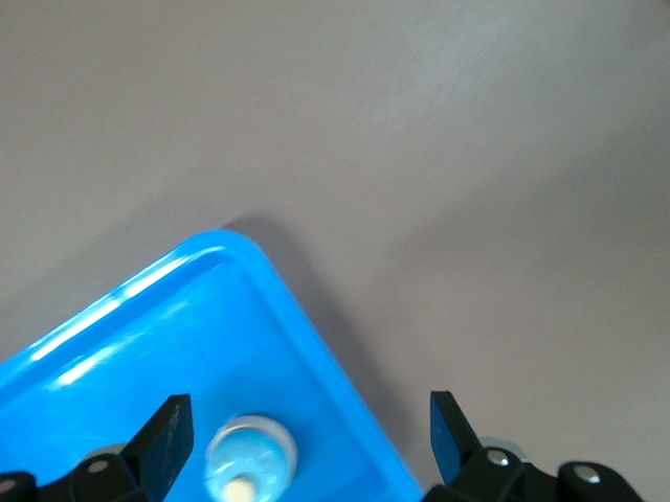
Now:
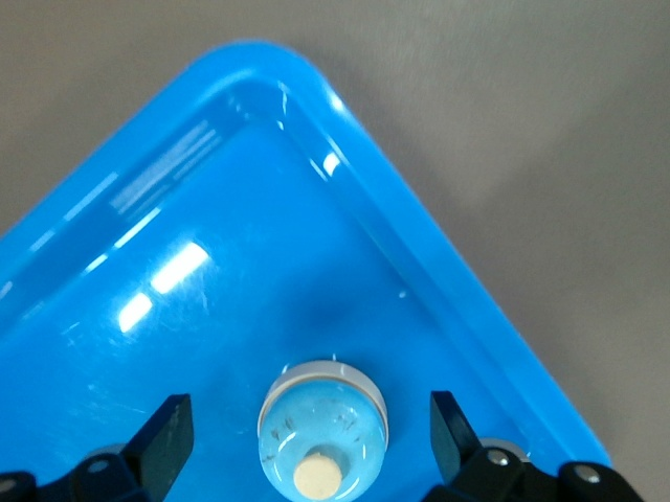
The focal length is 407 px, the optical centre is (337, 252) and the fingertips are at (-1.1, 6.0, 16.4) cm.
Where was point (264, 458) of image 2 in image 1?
[206, 478]
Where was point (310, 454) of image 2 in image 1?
[236, 478]
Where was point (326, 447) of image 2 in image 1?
[247, 474]
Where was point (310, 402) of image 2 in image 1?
[242, 444]
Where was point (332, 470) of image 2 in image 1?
[248, 490]
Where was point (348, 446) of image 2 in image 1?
[262, 475]
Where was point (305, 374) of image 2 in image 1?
[241, 424]
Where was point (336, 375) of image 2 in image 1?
[262, 427]
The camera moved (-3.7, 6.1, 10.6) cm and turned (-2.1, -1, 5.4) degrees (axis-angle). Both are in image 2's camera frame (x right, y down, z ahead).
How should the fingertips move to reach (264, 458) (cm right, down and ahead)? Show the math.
Match in image 1: (206, 478)
Lens distortion: small
Corrected for the turn = (206, 478) rotated by (2.1, 1, -5.4) degrees = (237, 468)
Parallax in x = 237 - 264 = -27 px
Pixels from centre = 237 - 337 = -100 px
Depth = (focal length * move right - pixels from centre * move ahead) / parallax = (407 * (-3.7) - (-100) * 10.6) / (-27) = (-1505.9 - (-1060)) / (-27) = -445.9 / (-27) = 16.5 cm
Right of the camera = (x - centre x) * depth / focal length = (264 - 337) * 16.5 / 407 = -3.0 cm
Down from the camera = (y - centre y) * depth / focal length = (458 - 252) * 16.5 / 407 = 8.4 cm
Offset = (right, down, depth) - fingertips = (-3.0, 8.4, 16.5) - (-1.1, 6.0, 16.4) = (-1.9, 2.4, 0.1) cm
Between the fingers? no
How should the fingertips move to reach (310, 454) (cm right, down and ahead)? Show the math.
Match in image 1: (236, 478)
Lens distortion: small
Corrected for the turn = (236, 478) rotated by (2.1, 1, -5.4) degrees = (266, 466)
Parallax in x = 266 - 310 = -44 px
Pixels from centre = 266 - 337 = -71 px
Depth = (focal length * move right - pixels from centre * move ahead) / parallax = (407 * (-3.7) - (-71) * 10.6) / (-44) = (-1505.9 - (-752.6)) / (-44) = -753.3 / (-44) = 17.1 cm
Right of the camera = (x - centre x) * depth / focal length = (310 - 337) * 17.1 / 407 = -1.1 cm
Down from the camera = (y - centre y) * depth / focal length = (454 - 252) * 17.1 / 407 = 8.5 cm
Offset = (right, down, depth) - fingertips = (-1.1, 8.5, 17.1) - (-1.1, 6.0, 16.4) = (0.0, 2.5, 0.7) cm
Between the fingers? no
